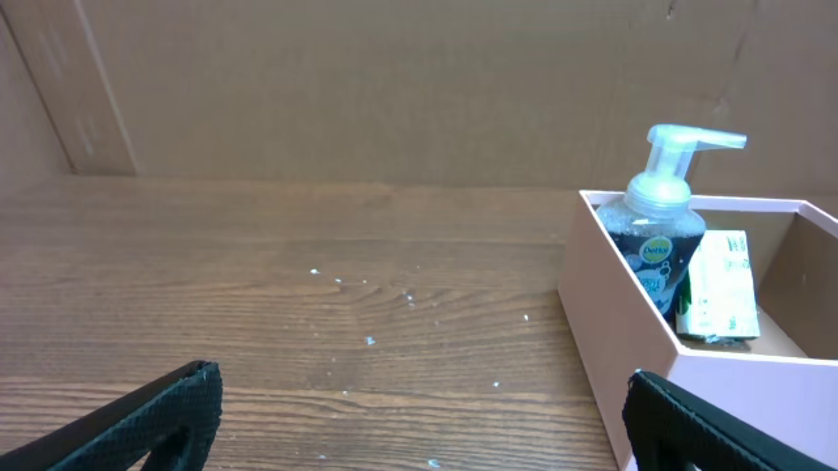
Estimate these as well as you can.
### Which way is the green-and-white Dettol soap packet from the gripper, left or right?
right

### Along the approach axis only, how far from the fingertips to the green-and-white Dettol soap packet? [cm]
~20.5 centimeters

